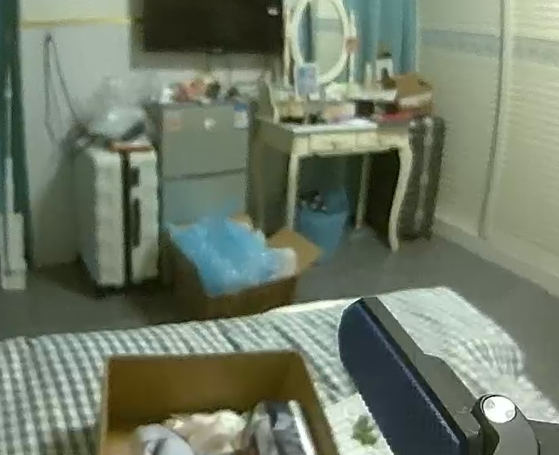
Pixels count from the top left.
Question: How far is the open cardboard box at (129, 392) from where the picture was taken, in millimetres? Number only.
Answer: 526

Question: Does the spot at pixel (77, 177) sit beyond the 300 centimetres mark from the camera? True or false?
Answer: False.

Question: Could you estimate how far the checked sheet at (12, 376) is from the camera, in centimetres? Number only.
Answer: 56.9

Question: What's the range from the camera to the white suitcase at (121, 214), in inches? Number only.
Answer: 75.1

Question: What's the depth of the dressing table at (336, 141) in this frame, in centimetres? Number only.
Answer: 229.2

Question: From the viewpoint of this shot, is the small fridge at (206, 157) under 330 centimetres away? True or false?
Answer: True.

